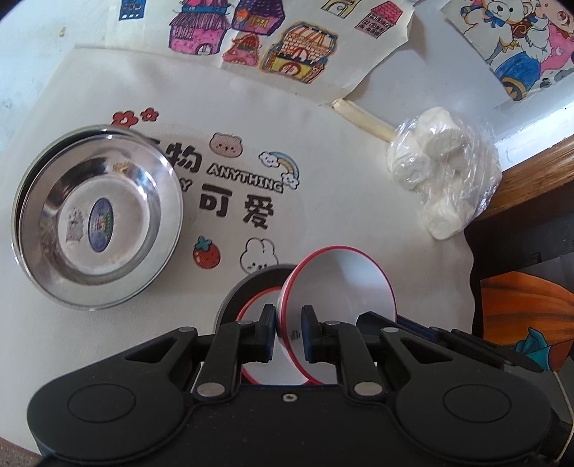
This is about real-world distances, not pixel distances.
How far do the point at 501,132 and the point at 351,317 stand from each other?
20.30 inches

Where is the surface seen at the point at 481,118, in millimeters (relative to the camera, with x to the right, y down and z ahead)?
(352, -238, 356)

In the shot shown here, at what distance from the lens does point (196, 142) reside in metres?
0.263

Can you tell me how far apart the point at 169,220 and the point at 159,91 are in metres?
0.183

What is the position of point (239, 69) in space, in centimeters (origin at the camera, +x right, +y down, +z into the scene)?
(-7.1, -25.1, 31.2)

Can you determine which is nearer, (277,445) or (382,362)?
(277,445)

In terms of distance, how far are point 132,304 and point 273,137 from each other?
0.806 feet

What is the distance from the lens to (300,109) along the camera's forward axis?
0.346m

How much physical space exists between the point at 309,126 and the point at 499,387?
1.189ft

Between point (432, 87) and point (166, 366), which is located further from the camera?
point (432, 87)

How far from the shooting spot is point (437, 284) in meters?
0.385

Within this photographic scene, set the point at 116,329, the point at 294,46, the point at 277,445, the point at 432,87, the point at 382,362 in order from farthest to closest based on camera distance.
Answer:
the point at 432,87 > the point at 294,46 > the point at 116,329 > the point at 382,362 > the point at 277,445

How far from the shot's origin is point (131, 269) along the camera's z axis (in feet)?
0.610

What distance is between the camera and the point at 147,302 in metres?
0.204

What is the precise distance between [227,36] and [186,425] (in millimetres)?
377

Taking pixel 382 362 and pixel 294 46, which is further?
pixel 294 46

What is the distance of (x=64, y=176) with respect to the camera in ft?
0.562

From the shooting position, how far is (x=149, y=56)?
25.5cm

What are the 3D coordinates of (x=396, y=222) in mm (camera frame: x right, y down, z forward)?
(157, -37, 374)

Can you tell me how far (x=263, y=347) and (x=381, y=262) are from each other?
27.6 cm

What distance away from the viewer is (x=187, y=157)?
0.834ft

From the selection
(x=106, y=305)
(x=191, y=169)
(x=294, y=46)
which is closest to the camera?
(x=106, y=305)

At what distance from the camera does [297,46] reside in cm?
27.7
